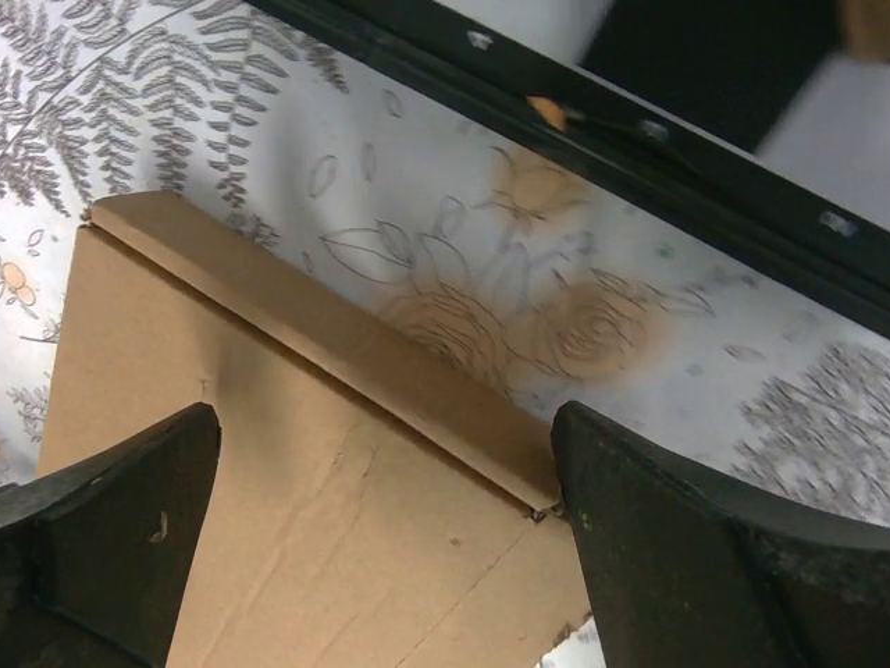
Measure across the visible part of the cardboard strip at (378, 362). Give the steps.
Real size ~ 13.1 cm
Edges: (122, 196), (553, 475)
Size in pixels = sqrt((553 - 122)**2 + (475 - 196)**2) = 513 px
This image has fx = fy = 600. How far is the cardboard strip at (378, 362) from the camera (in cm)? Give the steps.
Distance from the camera = focal length * real size / size in pixels = 600 * 13.1 / 513 = 15.3 cm
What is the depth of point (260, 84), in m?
0.149
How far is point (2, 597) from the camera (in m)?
0.067
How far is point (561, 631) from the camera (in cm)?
14.2
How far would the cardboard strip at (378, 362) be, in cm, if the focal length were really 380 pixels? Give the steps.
Distance from the camera = focal length * real size / size in pixels = 380 * 13.1 / 513 = 9.7 cm
